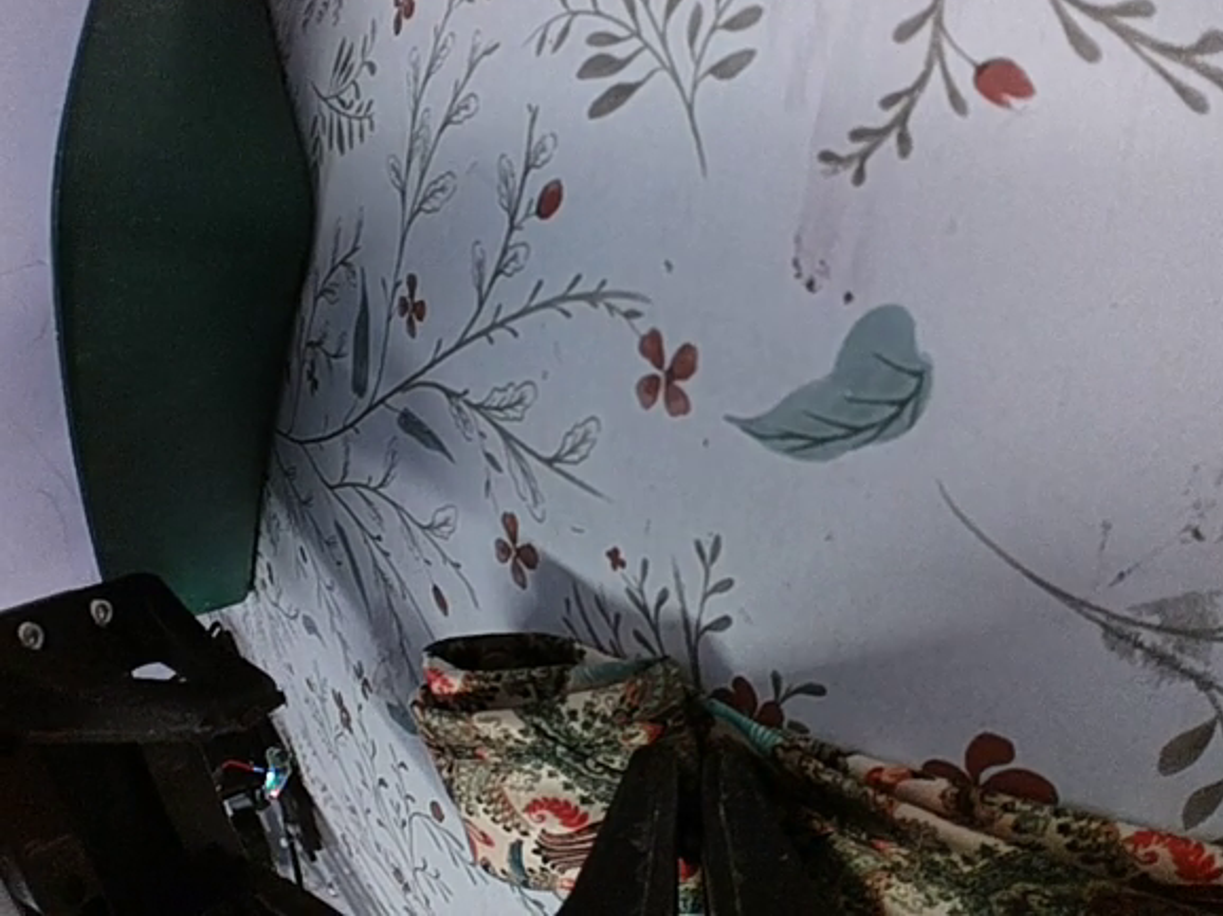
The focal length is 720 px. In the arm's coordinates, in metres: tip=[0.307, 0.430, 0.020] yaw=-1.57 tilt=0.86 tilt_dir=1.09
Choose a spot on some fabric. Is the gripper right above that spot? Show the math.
Fabric: pixel (534, 720)
Going straight down, the gripper lands at: (690, 772)
Gap right in the picture ≈ -0.019 m
Gap up in the picture ≈ 0.006 m
Picture right, in the arm's axes = (cos(yaw), sin(yaw)) = (cos(-1.57), sin(-1.57)) = (0.001, -1.000)
Picture up, in the arm's axes = (-sin(yaw), cos(yaw)) = (1.000, 0.001)
Move = gap right × picture right + gap up × picture up = -0.019 × (0.001, -1.000) + 0.006 × (1.000, 0.001) = (0.006, 0.019) m
Target = tip + move = (0.307, 0.430) + (0.006, 0.019) = (0.313, 0.449) m
Distance to move = √(0.006² + 0.019²) = 0.01992 m
Lined up (within 0.02 m)? 0.01992 < 0.02, so yes
